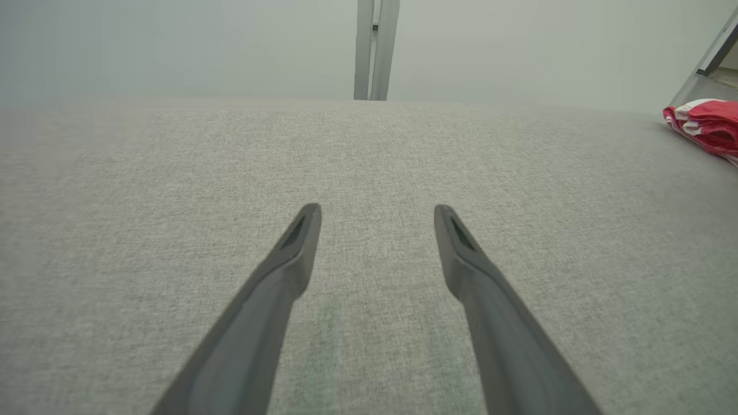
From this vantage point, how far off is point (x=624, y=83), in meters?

about 0.768 m

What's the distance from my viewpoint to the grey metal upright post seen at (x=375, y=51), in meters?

about 0.605 m

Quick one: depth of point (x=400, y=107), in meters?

about 0.339 m

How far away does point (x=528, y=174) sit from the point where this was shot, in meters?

about 0.235 m

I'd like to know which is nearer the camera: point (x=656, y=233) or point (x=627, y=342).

point (x=627, y=342)

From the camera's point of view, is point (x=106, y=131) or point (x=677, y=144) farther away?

point (x=677, y=144)

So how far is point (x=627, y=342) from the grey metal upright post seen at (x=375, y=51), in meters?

about 0.621 m

